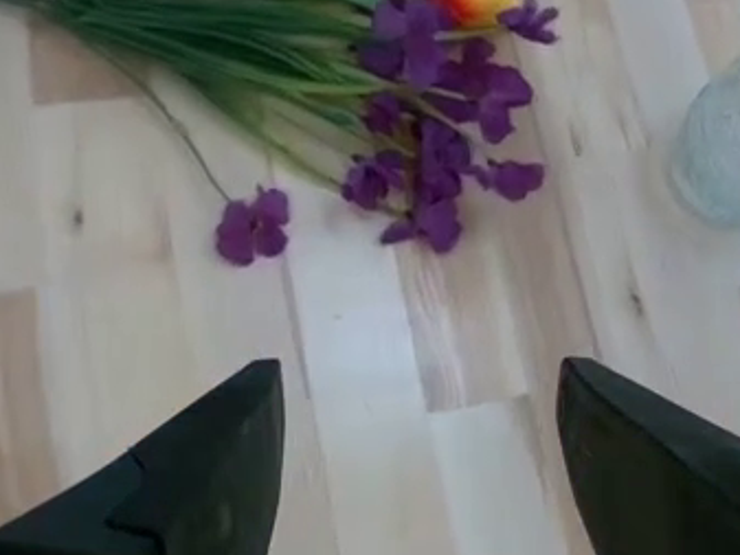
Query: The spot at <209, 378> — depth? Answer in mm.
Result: 266
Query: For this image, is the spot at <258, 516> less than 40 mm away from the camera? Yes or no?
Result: No
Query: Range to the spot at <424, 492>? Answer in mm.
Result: 271
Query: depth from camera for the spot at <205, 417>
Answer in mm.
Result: 83
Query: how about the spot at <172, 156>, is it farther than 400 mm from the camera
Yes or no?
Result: No
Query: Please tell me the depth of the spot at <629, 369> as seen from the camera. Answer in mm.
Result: 300
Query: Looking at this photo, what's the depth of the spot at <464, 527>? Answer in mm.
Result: 271
